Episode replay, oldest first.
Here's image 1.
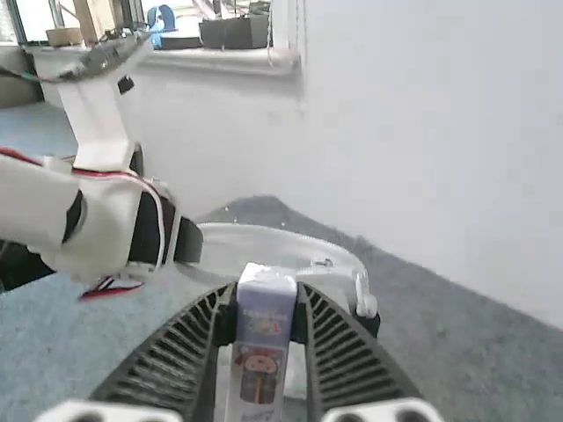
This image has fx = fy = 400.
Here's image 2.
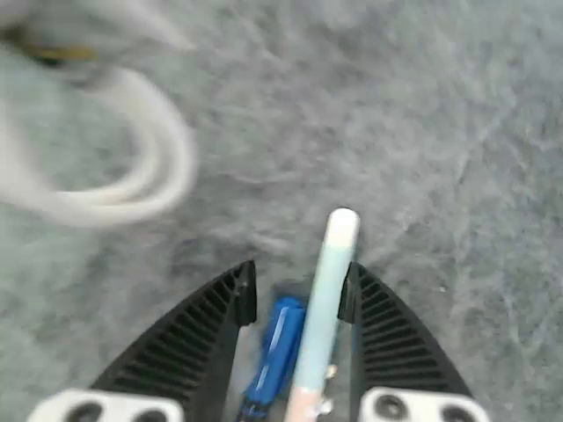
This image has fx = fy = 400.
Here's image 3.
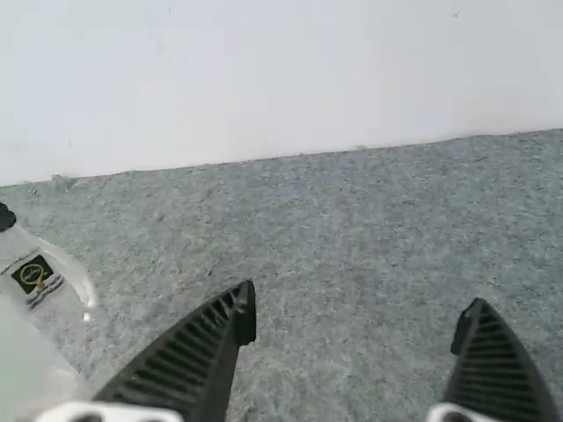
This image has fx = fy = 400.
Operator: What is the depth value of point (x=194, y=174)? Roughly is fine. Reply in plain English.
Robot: Looks like 53 centimeters.
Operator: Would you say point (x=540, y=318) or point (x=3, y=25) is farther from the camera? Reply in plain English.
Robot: Point (x=3, y=25) is the more distant one.
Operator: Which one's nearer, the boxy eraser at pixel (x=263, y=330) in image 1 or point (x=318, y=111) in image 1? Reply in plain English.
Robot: Closer: the boxy eraser at pixel (x=263, y=330) in image 1
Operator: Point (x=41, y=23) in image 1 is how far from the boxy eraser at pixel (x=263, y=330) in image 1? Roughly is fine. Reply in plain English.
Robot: Estimated: 239 centimeters.
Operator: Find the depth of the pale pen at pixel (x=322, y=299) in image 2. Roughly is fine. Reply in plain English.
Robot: It's 16 centimeters away.
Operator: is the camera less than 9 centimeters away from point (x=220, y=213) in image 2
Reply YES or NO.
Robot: NO.
